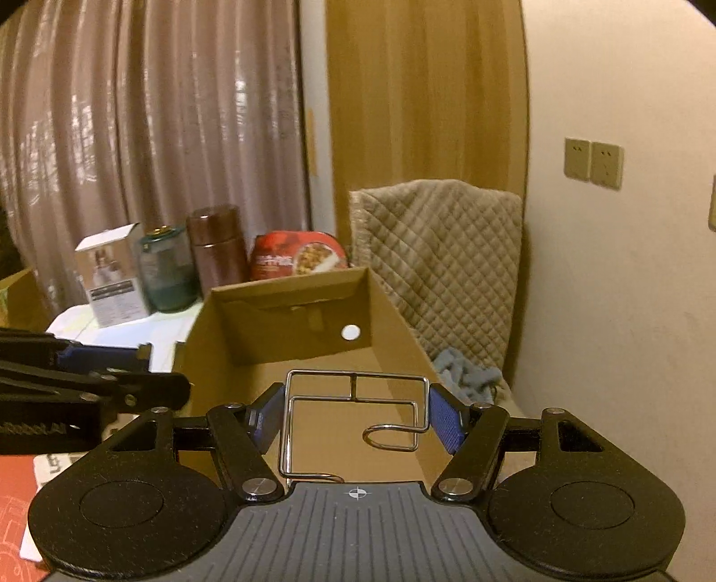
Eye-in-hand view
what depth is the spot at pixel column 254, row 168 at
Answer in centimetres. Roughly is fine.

134 cm.

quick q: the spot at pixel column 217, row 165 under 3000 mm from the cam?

Yes.

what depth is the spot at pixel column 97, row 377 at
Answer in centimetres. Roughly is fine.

9 cm.

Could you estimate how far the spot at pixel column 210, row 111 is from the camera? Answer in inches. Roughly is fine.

47 in.

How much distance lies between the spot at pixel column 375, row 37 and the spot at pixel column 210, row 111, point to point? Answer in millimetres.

996 mm.

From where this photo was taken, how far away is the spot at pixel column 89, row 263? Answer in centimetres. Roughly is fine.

51 cm.

